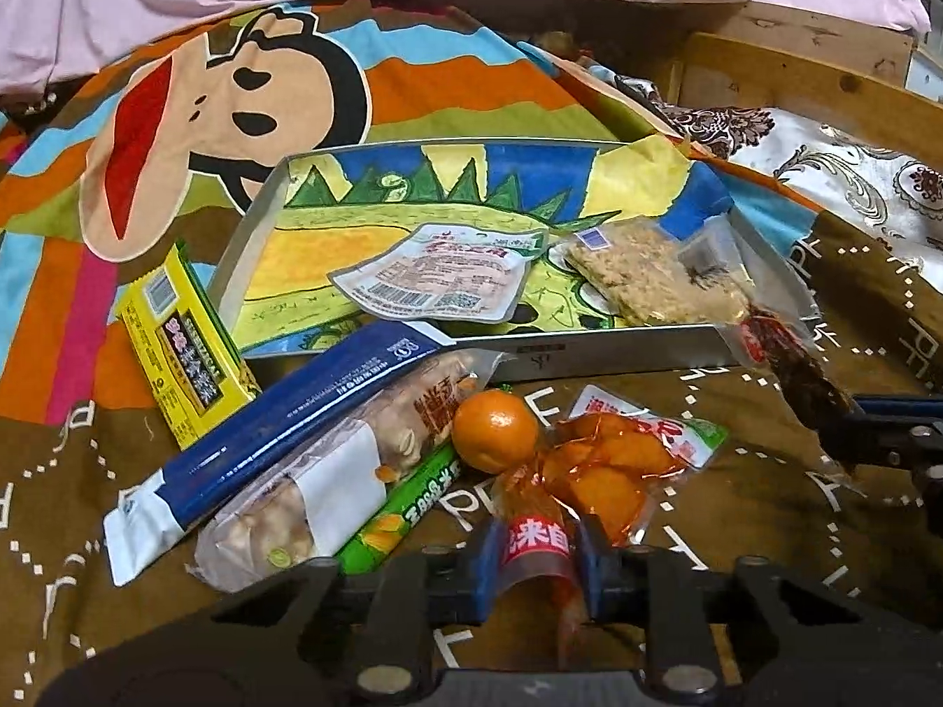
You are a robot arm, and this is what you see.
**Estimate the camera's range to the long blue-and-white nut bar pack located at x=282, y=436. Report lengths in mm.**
Approximately 175 mm.

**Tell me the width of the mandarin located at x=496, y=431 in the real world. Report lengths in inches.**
Around 1.3 in, I'd say.

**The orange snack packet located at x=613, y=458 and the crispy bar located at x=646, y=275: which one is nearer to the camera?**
The orange snack packet is nearer the lens.

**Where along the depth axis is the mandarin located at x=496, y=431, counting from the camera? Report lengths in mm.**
It's roughly 190 mm from the lens.

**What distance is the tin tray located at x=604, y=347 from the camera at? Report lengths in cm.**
25.0 cm.

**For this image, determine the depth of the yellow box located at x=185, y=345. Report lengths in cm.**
Somewhere near 20.0 cm.

